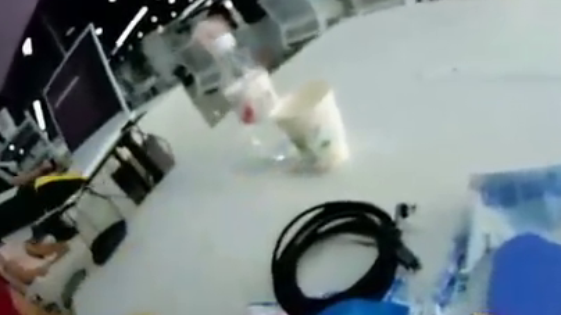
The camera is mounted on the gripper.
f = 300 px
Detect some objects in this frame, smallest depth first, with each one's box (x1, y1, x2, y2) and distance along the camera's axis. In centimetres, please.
- white paper cup: [272, 82, 350, 169], 27.3 cm
- clear plastic bottle: [211, 33, 287, 160], 32.0 cm
- computer monitor: [43, 26, 131, 151], 52.1 cm
- white chair: [178, 40, 222, 97], 233.4 cm

